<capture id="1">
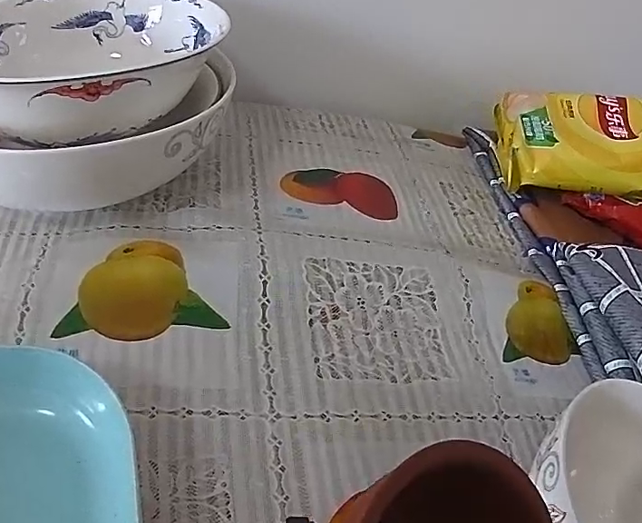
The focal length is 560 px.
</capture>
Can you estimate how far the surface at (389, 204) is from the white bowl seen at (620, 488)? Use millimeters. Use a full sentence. The vector from the white bowl seen at (620, 488) to the surface at (389, 204) has a length of 241 mm.
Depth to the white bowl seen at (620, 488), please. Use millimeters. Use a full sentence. The camera sees the white bowl seen at (620, 488) at a depth of 249 mm.
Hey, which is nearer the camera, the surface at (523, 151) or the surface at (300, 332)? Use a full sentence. The nearer to the camera, of the surface at (523, 151) and the surface at (300, 332), is the surface at (300, 332).
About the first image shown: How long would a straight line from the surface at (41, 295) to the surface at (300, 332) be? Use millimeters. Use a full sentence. The actual distance between the surface at (41, 295) and the surface at (300, 332) is close to 137 mm.
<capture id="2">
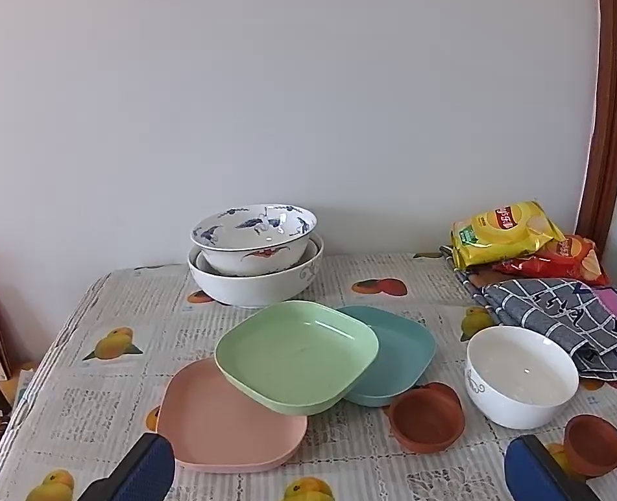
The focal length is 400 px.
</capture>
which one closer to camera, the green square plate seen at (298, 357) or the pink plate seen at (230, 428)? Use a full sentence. Of the green square plate seen at (298, 357) and the pink plate seen at (230, 428), the shallower in depth is the pink plate.
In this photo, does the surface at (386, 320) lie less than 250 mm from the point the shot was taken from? No
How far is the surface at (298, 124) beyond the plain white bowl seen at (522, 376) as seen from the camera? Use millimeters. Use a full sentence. The depth of the surface at (298, 124) minus the depth of the plain white bowl seen at (522, 376) comes out to 262 mm.
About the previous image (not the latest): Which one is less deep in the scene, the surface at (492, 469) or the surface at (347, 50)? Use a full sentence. Comparing the surface at (492, 469) with the surface at (347, 50), the nearer to the camera is the surface at (492, 469).
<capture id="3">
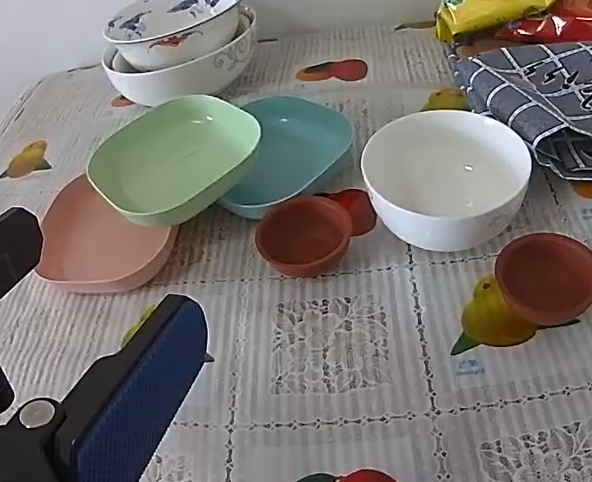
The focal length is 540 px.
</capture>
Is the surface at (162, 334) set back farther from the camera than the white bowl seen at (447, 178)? No
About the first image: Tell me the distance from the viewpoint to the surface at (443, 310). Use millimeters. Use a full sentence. Relative to the camera, the surface at (443, 310) sits at a depth of 324 mm.
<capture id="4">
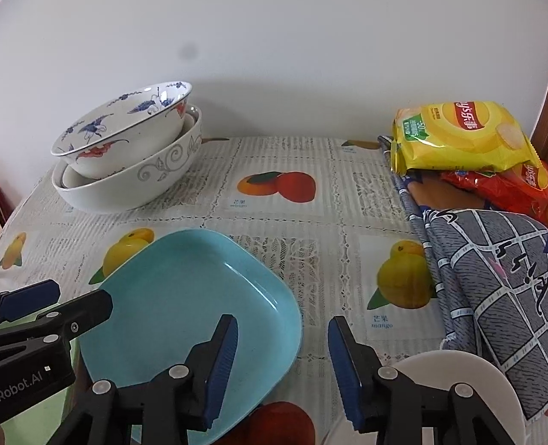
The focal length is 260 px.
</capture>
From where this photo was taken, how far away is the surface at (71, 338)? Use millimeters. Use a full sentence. The surface at (71, 338) appears at a camera distance of 92 mm.
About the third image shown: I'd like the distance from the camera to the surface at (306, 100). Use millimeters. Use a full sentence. The estimated depth of the surface at (306, 100) from the camera is 506 mm.
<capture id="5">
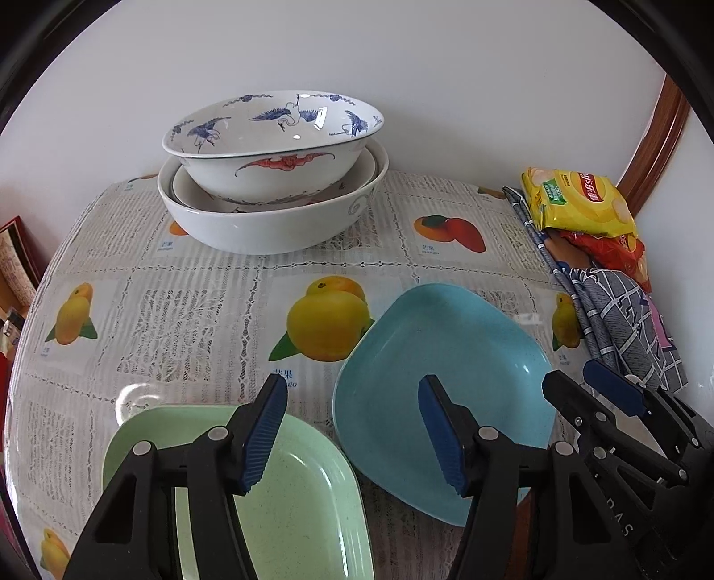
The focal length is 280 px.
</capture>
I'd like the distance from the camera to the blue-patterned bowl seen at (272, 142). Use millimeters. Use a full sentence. The blue-patterned bowl seen at (272, 142) sits 240 mm from the camera.
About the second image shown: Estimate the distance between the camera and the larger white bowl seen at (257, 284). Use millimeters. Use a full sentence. By my estimate, the larger white bowl seen at (257, 284) is 495 mm from the camera.
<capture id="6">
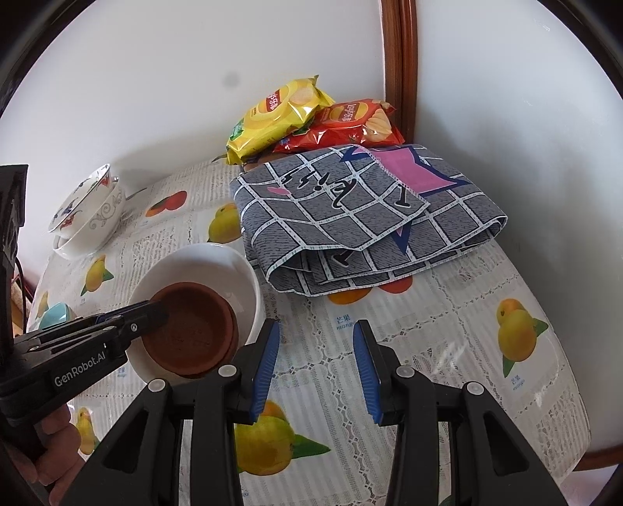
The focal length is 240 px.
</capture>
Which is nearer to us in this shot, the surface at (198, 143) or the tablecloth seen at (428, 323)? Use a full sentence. Comparing the surface at (198, 143) with the tablecloth seen at (428, 323), the nearer to the camera is the tablecloth seen at (428, 323).
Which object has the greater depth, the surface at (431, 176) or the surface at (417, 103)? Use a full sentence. Between the surface at (431, 176) and the surface at (417, 103), the more distant from the lens is the surface at (417, 103).
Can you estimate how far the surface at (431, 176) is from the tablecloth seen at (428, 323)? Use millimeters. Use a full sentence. Between the tablecloth seen at (428, 323) and the surface at (431, 176), the distance is 167 mm.
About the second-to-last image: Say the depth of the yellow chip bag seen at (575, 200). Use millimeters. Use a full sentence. From the lens, the yellow chip bag seen at (575, 200) is about 248 mm away.
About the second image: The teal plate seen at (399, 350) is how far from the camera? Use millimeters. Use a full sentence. The teal plate seen at (399, 350) has a depth from the camera of 444 mm.
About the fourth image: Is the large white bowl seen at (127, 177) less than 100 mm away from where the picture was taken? No
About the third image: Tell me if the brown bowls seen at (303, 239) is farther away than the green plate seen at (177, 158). No
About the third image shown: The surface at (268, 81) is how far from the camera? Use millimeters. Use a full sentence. Relative to the camera, the surface at (268, 81) sits at a depth of 608 mm.
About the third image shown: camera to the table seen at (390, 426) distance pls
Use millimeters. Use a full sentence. The image puts the table seen at (390, 426) at a depth of 303 mm.
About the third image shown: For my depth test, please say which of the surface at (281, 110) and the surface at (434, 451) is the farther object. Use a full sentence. For the surface at (281, 110) versus the surface at (434, 451), the deeper object is the surface at (281, 110).
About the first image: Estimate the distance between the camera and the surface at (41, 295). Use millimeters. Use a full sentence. Looking through the camera, the surface at (41, 295) is about 260 mm away.
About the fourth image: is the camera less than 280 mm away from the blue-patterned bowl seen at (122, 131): Yes
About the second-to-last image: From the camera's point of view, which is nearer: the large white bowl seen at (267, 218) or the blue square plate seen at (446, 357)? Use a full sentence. Of the large white bowl seen at (267, 218) and the blue square plate seen at (446, 357), nearest the camera position is the large white bowl.
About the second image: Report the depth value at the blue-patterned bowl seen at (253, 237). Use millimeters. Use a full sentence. The depth of the blue-patterned bowl seen at (253, 237) is 641 mm.
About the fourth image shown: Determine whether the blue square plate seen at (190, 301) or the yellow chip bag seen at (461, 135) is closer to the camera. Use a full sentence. When the blue square plate seen at (190, 301) and the yellow chip bag seen at (461, 135) are compared by distance to the camera, the closer is the blue square plate.
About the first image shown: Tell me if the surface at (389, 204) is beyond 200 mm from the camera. Yes
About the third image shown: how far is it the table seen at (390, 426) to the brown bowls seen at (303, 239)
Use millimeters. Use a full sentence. Measured point to point, the table seen at (390, 426) and the brown bowls seen at (303, 239) are 161 mm apart.
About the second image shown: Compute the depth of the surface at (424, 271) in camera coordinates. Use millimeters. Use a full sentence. The camera sees the surface at (424, 271) at a depth of 637 mm.
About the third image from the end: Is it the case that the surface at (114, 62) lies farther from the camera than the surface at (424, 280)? Yes
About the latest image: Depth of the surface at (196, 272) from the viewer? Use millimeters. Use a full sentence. From the lens, the surface at (196, 272) is about 190 mm away.
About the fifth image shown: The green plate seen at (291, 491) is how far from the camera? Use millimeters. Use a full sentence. The distance between the lens and the green plate seen at (291, 491) is 121 mm.
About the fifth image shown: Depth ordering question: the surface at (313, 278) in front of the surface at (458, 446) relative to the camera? No
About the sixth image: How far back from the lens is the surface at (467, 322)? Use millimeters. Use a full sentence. Seen from the camera, the surface at (467, 322) lies at a depth of 180 mm.
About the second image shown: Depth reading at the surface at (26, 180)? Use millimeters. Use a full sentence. Seen from the camera, the surface at (26, 180) lies at a depth of 610 mm.
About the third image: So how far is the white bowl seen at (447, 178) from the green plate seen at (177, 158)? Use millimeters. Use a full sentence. distance from the white bowl seen at (447, 178) to the green plate seen at (177, 158) is roughly 239 mm
